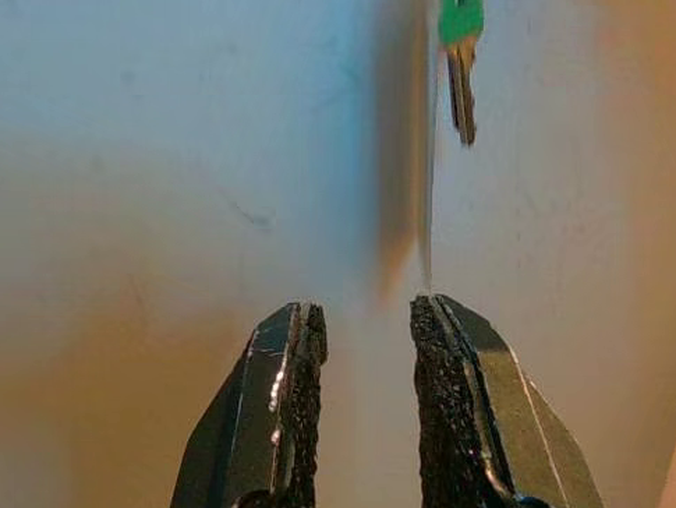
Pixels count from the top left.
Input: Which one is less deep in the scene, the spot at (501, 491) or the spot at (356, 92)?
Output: the spot at (501, 491)
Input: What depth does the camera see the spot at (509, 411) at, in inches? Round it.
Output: 3 in
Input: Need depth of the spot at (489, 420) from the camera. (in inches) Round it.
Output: 3 in
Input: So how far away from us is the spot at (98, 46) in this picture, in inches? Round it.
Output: 4 in
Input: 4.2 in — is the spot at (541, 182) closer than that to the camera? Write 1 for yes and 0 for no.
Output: 0
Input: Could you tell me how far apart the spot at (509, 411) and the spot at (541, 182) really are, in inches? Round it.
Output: 8 in
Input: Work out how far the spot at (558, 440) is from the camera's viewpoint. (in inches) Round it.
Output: 3 in
